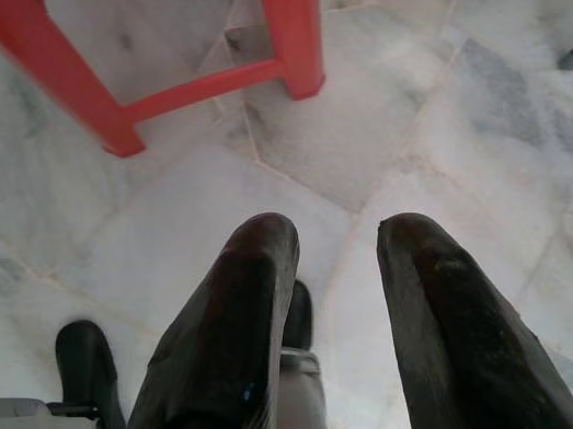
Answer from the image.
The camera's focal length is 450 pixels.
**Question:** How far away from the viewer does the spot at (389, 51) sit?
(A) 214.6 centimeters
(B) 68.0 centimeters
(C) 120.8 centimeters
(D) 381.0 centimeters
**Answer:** (B)

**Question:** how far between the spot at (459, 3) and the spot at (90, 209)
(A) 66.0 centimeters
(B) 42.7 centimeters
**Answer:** (A)

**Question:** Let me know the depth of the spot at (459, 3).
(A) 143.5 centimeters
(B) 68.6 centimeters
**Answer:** (B)

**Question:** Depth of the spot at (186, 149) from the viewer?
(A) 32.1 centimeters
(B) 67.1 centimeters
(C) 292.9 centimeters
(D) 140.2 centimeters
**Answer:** (B)

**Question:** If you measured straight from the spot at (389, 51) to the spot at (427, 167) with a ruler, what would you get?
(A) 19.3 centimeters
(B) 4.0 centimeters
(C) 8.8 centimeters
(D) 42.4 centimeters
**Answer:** (A)

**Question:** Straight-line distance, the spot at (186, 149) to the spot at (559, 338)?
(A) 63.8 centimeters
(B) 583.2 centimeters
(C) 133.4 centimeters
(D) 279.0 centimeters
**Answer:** (A)

